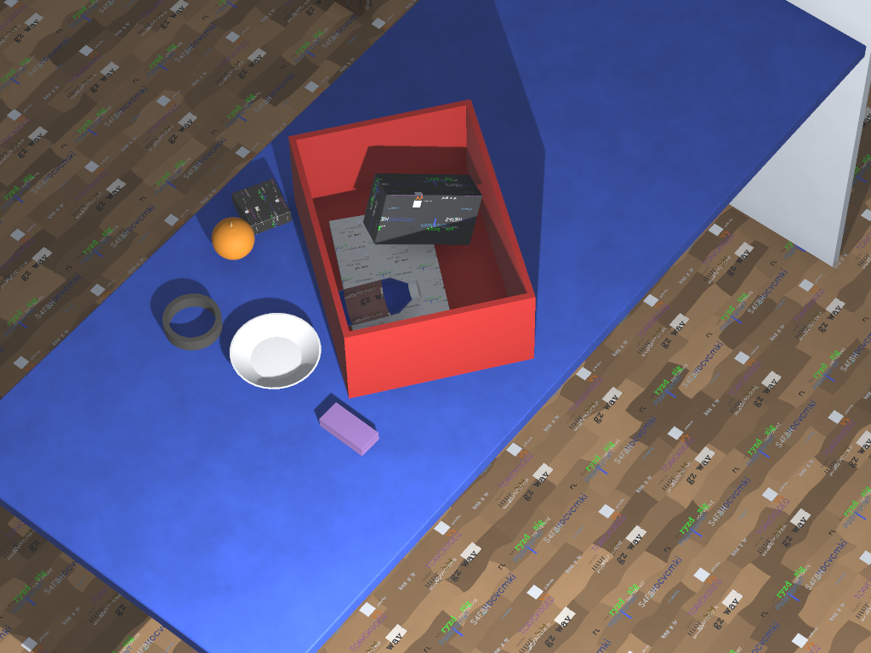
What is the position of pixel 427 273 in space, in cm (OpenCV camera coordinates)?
(-1.3, -8.5, 442.5)

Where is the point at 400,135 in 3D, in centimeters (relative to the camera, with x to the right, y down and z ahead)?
(-5.7, -30.8, 444.3)

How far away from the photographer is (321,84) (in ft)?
18.02

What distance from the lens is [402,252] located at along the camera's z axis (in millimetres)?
4449

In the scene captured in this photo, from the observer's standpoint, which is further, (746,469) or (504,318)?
(746,469)

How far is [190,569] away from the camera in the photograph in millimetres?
4147

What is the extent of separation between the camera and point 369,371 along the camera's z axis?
4.27 metres

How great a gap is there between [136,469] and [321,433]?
0.956 ft

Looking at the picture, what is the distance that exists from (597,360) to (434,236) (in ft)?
2.59

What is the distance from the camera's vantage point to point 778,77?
4.66 meters

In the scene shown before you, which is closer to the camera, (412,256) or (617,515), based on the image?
(412,256)

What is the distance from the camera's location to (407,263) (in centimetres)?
443.6

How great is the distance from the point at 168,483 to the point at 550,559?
909mm

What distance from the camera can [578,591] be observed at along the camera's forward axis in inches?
190.67

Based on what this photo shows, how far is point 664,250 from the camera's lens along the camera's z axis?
4.46 metres

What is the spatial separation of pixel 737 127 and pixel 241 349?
924 mm

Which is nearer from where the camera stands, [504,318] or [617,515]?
[504,318]

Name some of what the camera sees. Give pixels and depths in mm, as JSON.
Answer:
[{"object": "block", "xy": [349, 428], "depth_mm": 4258}]
